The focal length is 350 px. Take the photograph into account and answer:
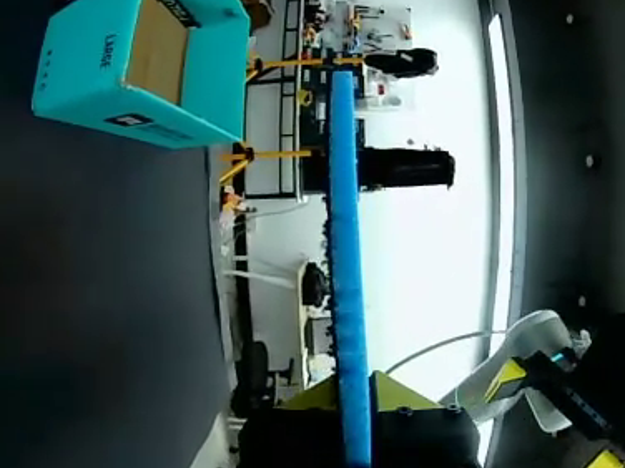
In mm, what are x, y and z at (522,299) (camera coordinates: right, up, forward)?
(1904, -606, 2757)

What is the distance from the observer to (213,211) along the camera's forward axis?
0.933 m

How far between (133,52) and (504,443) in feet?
13.822

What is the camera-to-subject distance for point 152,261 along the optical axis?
61.5 centimetres

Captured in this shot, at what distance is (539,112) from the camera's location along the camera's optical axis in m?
2.595

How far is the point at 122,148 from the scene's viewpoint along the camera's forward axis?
50.7 cm

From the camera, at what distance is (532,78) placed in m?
2.575

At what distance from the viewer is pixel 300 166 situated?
2654 mm

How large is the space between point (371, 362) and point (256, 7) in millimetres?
3609

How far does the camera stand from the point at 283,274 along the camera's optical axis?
3.326 m

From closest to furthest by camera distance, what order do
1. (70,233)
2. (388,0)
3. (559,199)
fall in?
(70,233), (559,199), (388,0)

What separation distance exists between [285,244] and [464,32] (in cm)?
287.2

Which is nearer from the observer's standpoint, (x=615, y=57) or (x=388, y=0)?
(x=615, y=57)

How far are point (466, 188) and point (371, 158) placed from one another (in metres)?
1.370

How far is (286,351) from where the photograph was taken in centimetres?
328.1

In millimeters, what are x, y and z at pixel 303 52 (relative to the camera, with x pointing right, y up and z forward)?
(-114, 1480, 2600)

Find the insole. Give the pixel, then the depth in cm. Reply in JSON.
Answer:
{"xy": [346, 248], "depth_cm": 7.9}

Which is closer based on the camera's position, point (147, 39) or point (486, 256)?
point (147, 39)
